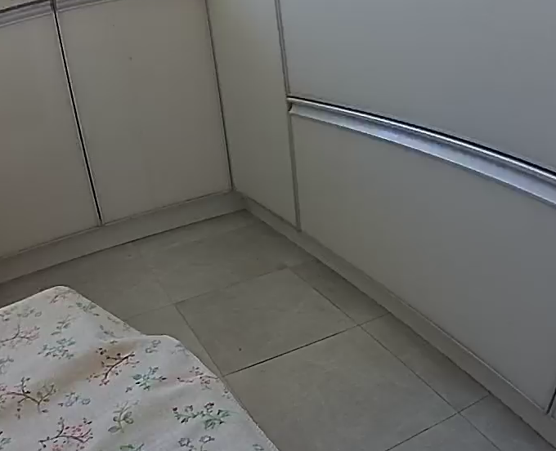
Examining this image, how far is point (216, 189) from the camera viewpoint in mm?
1520

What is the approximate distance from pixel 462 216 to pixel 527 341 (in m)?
0.204

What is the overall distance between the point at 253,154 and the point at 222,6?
16.17 inches

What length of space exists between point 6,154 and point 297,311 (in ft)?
2.762

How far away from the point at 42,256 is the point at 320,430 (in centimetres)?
96.3

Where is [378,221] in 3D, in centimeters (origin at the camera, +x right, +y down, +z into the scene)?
(18.6, -1.1, 92.1)

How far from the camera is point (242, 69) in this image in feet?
4.082

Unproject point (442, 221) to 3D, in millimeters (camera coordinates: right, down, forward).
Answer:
(257, -15, 762)

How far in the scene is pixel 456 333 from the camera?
79.0cm

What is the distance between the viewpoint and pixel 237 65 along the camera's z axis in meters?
1.258

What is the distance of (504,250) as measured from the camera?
65.5cm

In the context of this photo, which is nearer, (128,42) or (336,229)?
(336,229)

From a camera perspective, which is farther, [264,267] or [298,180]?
[264,267]

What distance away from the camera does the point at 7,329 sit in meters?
0.573

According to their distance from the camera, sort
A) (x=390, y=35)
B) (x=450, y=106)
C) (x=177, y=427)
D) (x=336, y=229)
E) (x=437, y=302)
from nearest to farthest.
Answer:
(x=177, y=427), (x=450, y=106), (x=390, y=35), (x=437, y=302), (x=336, y=229)

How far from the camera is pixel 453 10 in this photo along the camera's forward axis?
0.615 m

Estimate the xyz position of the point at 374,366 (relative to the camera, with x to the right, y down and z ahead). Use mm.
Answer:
(180, 249, 882)

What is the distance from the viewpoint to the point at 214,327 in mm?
1033

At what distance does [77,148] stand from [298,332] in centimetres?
76.7

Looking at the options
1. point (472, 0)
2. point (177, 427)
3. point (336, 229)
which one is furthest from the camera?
point (336, 229)

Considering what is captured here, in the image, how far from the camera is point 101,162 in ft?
4.321

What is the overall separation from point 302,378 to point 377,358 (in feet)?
0.492

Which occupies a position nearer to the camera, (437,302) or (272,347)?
(437,302)
